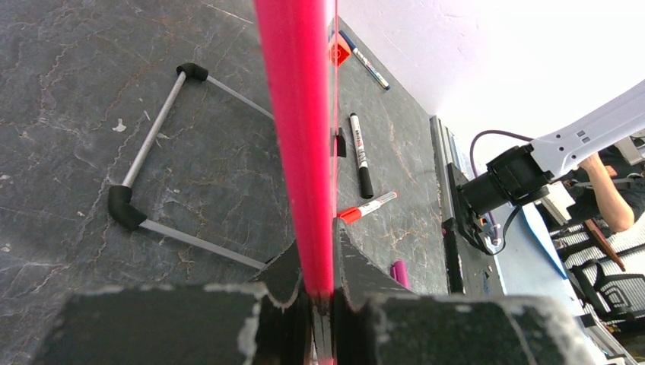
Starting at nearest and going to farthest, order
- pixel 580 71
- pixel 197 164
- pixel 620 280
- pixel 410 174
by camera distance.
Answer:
1. pixel 197 164
2. pixel 410 174
3. pixel 580 71
4. pixel 620 280

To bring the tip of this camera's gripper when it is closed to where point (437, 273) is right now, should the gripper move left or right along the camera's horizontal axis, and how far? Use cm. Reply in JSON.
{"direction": "right", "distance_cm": 13.4}

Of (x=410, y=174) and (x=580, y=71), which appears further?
(x=580, y=71)

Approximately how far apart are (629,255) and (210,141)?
14.488 ft

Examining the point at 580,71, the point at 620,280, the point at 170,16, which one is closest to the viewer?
the point at 170,16

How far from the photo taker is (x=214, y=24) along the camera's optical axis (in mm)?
336

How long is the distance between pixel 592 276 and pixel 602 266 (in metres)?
0.14

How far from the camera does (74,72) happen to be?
200 millimetres

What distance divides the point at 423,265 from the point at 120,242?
309 millimetres

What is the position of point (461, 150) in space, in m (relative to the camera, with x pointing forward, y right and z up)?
(0.820, 0.333, 0.083)

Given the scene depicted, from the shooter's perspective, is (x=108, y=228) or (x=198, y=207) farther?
(x=198, y=207)

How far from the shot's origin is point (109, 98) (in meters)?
0.21

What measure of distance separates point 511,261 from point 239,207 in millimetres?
581

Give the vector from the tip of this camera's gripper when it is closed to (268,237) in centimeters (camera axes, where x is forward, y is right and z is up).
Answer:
(9.1, -4.1, -2.1)

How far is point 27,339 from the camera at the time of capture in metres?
0.13

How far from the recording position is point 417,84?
2.578 feet

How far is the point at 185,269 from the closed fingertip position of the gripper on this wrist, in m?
0.09

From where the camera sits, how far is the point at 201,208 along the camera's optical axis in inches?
8.39

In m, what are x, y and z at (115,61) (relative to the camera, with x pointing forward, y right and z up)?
(0.225, -0.147, 0.084)

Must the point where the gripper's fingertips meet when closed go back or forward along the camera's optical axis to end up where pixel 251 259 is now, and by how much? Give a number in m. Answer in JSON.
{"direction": "forward", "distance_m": 0.071}

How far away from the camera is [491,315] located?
0.03m

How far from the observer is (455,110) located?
811 mm

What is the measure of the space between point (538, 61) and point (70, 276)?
2.828 feet

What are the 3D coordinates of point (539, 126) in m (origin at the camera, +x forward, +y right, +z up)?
(0.801, 0.519, 0.141)

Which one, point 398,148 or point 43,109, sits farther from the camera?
point 398,148

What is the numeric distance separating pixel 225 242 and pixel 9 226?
0.10 meters

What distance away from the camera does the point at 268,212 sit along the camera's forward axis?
25.3 cm
